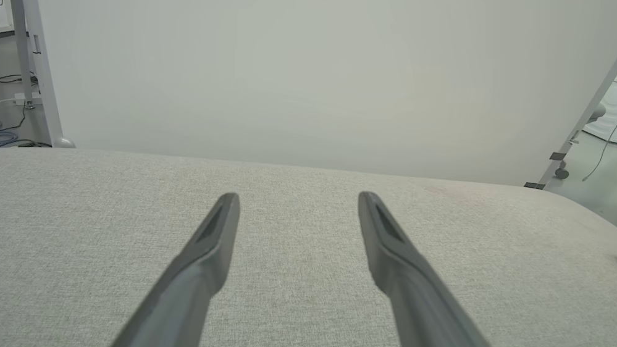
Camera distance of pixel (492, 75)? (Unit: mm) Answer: The camera is 677 mm from pixel (492, 75).
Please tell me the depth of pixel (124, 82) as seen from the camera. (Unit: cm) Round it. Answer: Somewhere near 60 cm.
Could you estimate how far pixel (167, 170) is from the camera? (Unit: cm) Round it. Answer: Looks like 39 cm.
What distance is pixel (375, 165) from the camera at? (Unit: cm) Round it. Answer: Depth: 76 cm.
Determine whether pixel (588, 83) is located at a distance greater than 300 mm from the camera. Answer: yes
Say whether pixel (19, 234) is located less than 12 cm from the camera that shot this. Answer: no
